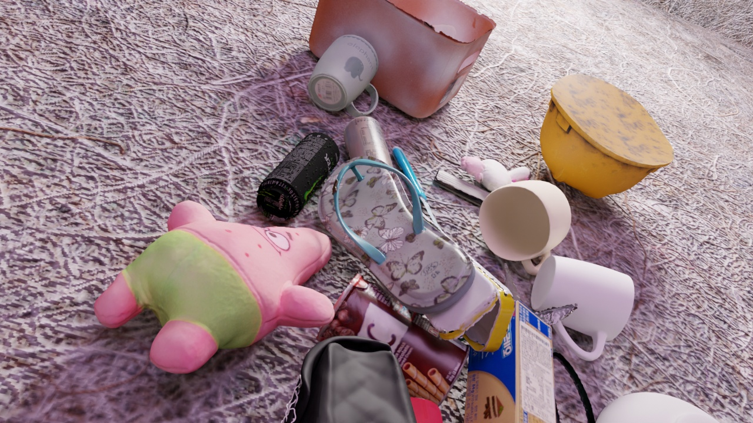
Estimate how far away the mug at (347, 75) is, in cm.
81.2
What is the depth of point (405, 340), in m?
0.451
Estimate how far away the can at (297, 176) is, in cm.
62.7
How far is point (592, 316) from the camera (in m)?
0.575
